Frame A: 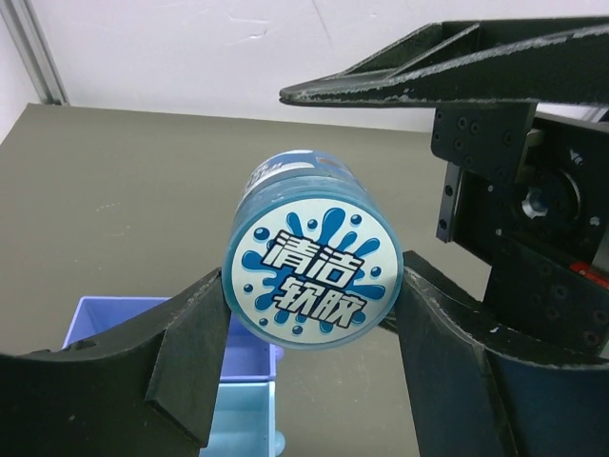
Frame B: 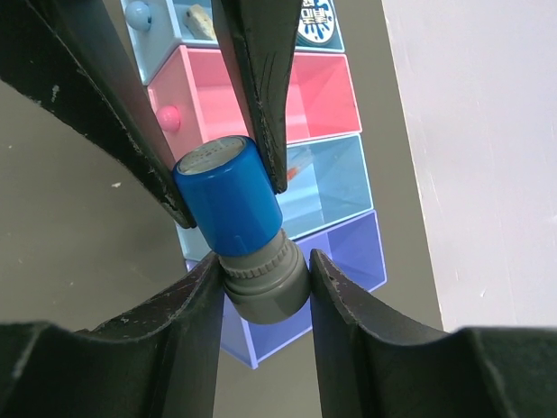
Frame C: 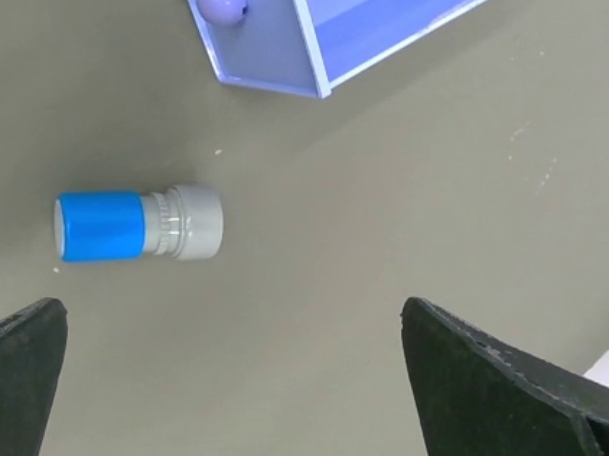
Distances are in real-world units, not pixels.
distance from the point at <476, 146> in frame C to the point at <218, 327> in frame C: 0.196 m
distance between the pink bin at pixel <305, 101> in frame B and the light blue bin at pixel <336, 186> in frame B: 0.098 m
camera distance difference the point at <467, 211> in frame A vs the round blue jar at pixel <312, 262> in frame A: 0.063 m
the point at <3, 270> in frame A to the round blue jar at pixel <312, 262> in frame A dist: 0.427 m
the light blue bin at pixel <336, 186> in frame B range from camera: 0.367 m
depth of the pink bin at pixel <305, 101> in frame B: 0.381 m
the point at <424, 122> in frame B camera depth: 0.487 m
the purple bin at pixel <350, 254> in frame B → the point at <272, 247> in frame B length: 0.272 m
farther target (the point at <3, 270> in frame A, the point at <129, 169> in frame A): the point at <129, 169> in frame A
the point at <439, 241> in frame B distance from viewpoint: 0.510 m
